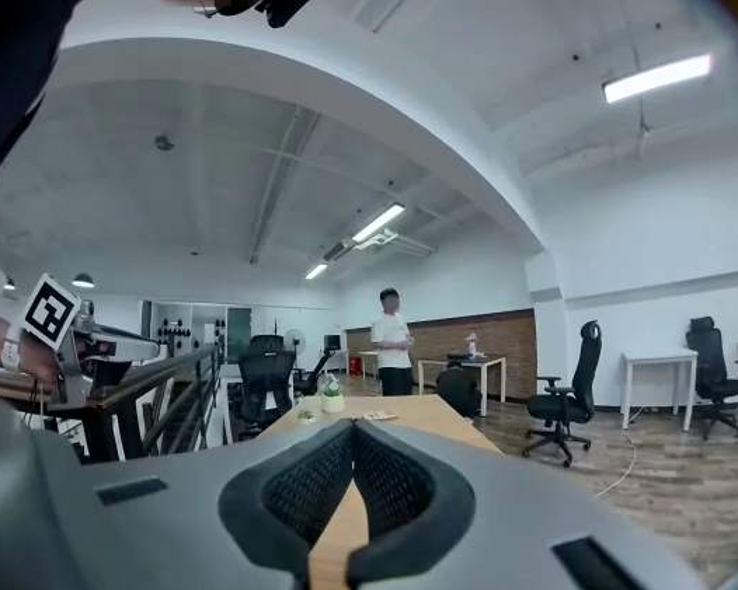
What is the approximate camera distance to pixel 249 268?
17.596ft

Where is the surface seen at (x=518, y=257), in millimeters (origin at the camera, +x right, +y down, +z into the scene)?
(2248, -605, 2854)

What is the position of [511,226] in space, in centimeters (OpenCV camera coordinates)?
(144.0, -71.7, 191.5)

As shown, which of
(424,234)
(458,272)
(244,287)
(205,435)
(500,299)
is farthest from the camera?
(244,287)

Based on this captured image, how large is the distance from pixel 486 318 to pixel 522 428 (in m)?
1.800

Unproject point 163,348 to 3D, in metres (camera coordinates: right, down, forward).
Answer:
(-4.825, 1.150, 3.639)

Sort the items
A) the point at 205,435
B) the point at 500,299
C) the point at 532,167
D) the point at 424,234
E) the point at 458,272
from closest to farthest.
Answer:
1. the point at 205,435
2. the point at 532,167
3. the point at 500,299
4. the point at 458,272
5. the point at 424,234

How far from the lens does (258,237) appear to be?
4.417 meters

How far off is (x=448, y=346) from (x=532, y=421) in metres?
1.965

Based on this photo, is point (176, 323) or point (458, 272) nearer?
point (458, 272)

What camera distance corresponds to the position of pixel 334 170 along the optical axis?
2311mm

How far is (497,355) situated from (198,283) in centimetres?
672.2

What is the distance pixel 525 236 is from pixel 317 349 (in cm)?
567.1

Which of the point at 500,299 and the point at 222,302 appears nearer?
the point at 500,299

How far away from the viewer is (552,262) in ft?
7.479

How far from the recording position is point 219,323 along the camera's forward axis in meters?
5.607

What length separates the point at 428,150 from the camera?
1109mm

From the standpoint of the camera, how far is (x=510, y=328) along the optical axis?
9.595 feet

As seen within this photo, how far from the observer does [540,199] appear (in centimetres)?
246.9

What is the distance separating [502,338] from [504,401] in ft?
3.242

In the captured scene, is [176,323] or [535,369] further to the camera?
[176,323]

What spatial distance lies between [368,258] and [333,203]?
6.793ft

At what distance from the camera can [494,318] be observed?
10.308ft
